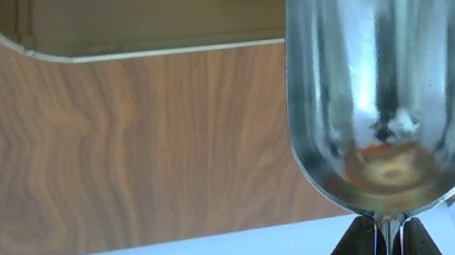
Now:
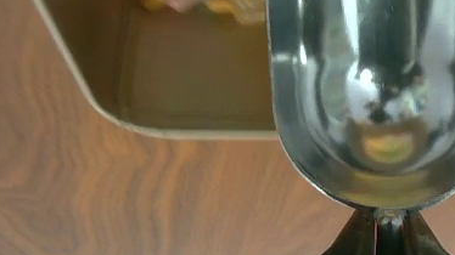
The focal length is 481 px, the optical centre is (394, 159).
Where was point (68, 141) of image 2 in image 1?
[7, 114]
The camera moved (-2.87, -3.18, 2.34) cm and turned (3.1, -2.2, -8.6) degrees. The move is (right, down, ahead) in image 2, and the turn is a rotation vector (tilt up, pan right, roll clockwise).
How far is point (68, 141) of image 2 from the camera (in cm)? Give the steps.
Match in image 1: (7, 114)
Lens distortion: too large to triangulate
Depth by eye: about 24.6 cm
